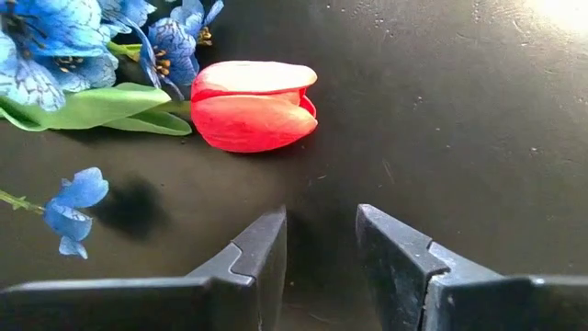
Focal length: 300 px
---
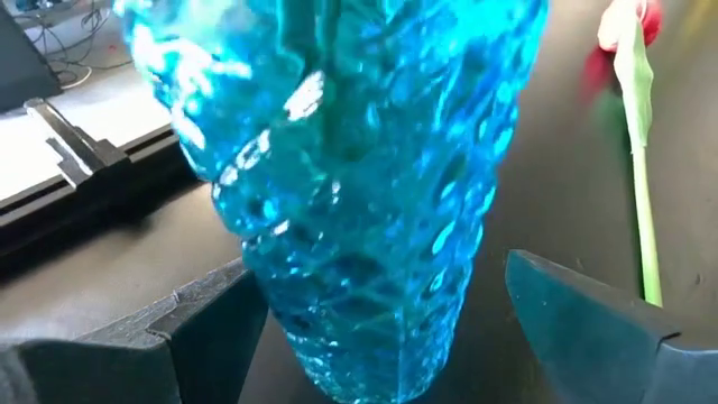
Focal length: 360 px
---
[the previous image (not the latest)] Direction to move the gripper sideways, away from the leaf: right.
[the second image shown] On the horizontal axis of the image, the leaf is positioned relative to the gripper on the right.
